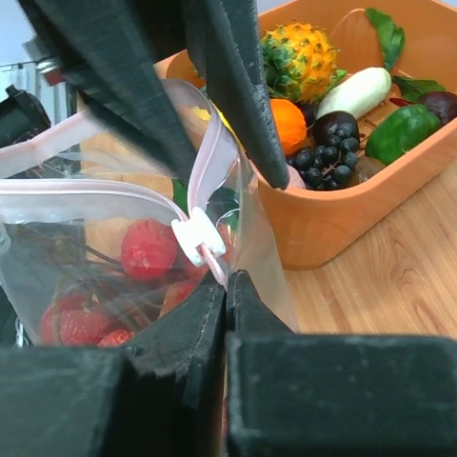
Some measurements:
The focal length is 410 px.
**From the camera's view, does putting your hand on the left side of the pineapple @ (298, 49) and pushing move the pineapple @ (298, 49) toward the green pepper @ (410, 124)?**
yes

**Trimming the picture from its left side, which would disappear sooner: the green pepper @ (410, 124) or the pineapple @ (298, 49)?**
the pineapple

